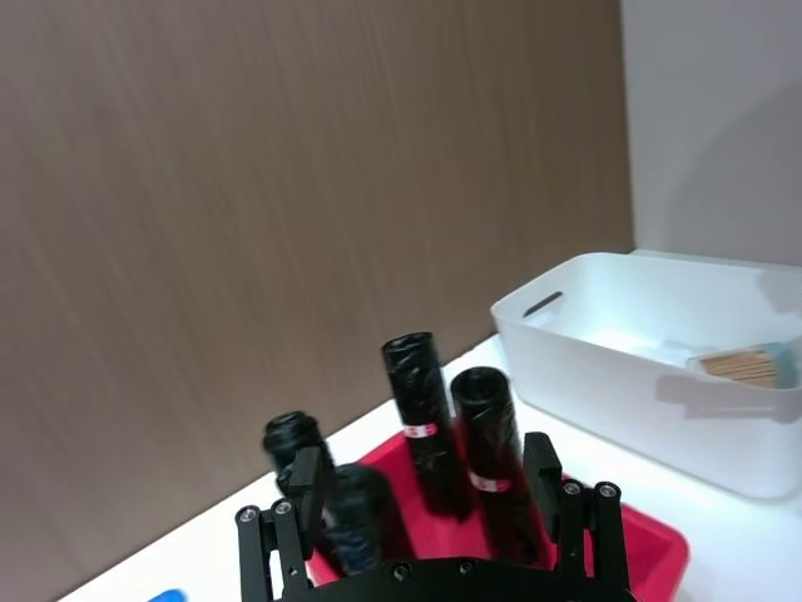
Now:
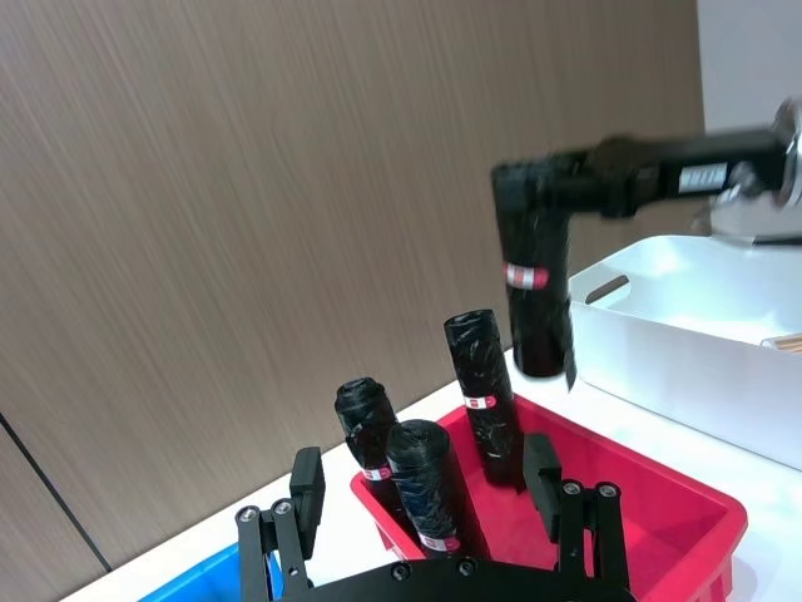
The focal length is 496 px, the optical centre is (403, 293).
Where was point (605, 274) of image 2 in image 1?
[541, 291]
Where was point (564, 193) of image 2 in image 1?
moved
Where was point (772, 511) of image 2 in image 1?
[701, 529]
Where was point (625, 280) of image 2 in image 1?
[559, 294]
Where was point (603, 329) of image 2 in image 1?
[538, 347]
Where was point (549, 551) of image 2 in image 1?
hidden
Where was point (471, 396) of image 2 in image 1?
[410, 425]
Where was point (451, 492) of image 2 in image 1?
[393, 543]
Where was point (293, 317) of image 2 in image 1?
[215, 339]
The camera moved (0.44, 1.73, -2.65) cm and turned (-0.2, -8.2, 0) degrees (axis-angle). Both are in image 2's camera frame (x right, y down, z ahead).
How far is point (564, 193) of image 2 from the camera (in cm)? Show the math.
In image 1: it moved, so can't triangulate
Depth by eye ≈ 28.5 cm
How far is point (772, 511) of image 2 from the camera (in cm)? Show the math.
In image 1: (701, 529)
Lens distortion: small
Corrected for the turn = (701, 529) rotated by (0.2, 8.2, 0) degrees = (807, 552)
Shift in y = 552 − 511 = 41 px
Pixels from centre = 552 − 293 = 259 px
Depth = (focal length × move down − pixels from centre × move ahead) / shift = (496 × 1.73 − 259 × (-2.65)) / 41 = (858.08 − (-686.35)) / 41 = 1544.43 / 41 = 37.7 cm
